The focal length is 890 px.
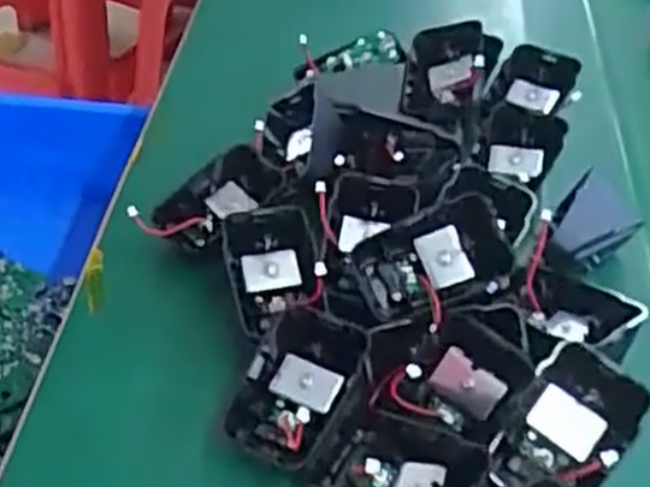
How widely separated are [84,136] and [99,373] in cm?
64.5

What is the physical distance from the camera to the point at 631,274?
50.5 centimetres

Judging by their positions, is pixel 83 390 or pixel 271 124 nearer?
pixel 83 390

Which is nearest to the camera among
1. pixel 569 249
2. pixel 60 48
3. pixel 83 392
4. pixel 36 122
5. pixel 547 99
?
pixel 83 392

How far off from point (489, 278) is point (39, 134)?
744 mm

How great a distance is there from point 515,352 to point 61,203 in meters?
0.83

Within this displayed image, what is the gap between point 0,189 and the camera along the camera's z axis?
108.2 centimetres

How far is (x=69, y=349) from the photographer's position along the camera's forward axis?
43.6cm

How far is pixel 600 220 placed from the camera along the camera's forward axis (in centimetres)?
48.0

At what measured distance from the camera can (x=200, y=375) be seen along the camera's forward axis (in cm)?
41.1

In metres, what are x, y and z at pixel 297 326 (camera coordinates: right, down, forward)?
(-0.012, 0.037, 0.400)

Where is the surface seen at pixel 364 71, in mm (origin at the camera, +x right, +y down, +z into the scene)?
(24, -108, 565)

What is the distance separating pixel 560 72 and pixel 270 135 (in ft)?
0.62

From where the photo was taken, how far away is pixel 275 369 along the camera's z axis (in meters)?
0.40

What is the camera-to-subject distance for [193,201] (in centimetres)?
46.8

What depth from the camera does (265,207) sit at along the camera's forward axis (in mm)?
457

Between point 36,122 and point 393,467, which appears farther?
point 36,122

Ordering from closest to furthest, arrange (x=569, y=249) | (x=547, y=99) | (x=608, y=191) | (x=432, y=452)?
1. (x=432, y=452)
2. (x=569, y=249)
3. (x=608, y=191)
4. (x=547, y=99)

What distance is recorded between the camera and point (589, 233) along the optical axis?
18.35 inches

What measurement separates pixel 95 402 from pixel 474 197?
200 millimetres

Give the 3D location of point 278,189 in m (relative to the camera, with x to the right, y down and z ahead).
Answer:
(-0.024, -0.028, 0.466)

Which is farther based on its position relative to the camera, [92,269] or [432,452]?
[92,269]
